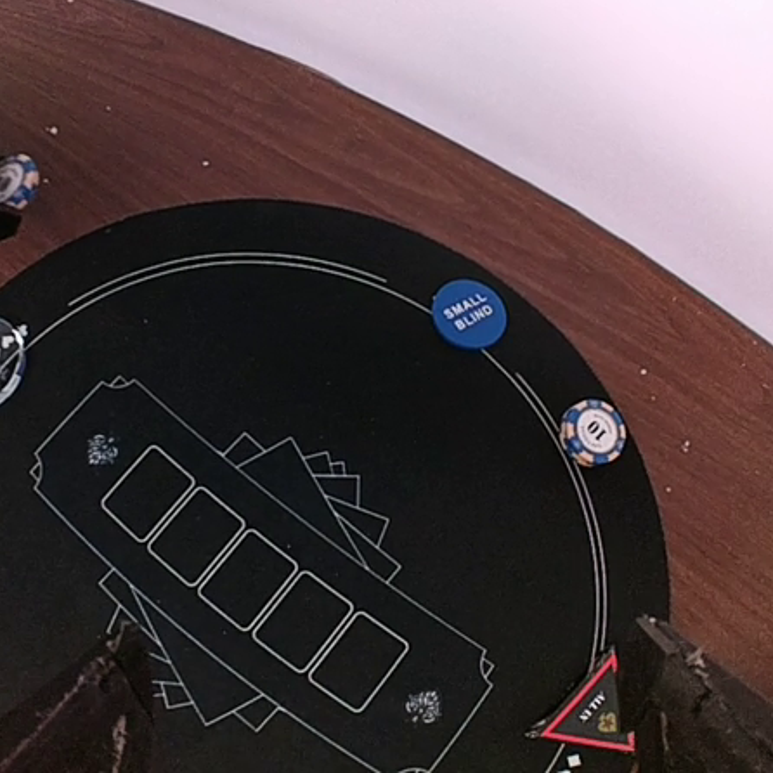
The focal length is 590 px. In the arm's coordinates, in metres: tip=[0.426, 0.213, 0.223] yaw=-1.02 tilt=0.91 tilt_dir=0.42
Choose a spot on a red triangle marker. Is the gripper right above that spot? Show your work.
Red triangle marker: pixel (588, 720)
Where the gripper would land: (328, 650)
Error right in the image ≈ 0.139 m
Error up in the image ≈ -0.049 m
Image right, in the arm's axes = (cos(yaw), sin(yaw)) = (cos(-1.02), sin(-1.02)) = (0.523, -0.852)
Image up, in the arm's axes = (-sin(yaw), cos(yaw)) = (0.852, 0.523)
Move = error right × image right + error up × image up = 0.139 × (0.523, -0.852) + (-0.049) × (0.852, 0.523) = (0.031, -0.144) m
New position = tip + move = (0.426, 0.213) + (0.031, -0.144) = (0.457, 0.069) m
Distance to move = √(0.031² + (-0.144)²) = 0.147 m
Lined up (within 0.02 m)? 0.147 ≥ 0.02, so no
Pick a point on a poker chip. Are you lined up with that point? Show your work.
Poker chip: pixel (591, 427)
Where the gripper would land: (328, 650)
Error right in the image ≈ 0.152 m
Error up in the image ≈ 0.120 m
Image right, in the arm's axes = (cos(yaw), sin(yaw)) = (cos(-1.02), sin(-1.02)) = (0.523, -0.852)
Image up, in the arm's axes = (-sin(yaw), cos(yaw)) = (0.852, 0.523)
Move = error right × image right + error up × image up = 0.152 × (0.523, -0.852) + 0.120 × (0.852, 0.523) = (0.182, -0.067) m
New position = tip + move = (0.426, 0.213) + (0.182, -0.067) = (0.608, 0.146) m
Distance to move = √(0.182² + (-0.067)²) = 0.194 m
Lined up (within 0.02 m)? 0.194 ≥ 0.02, so no
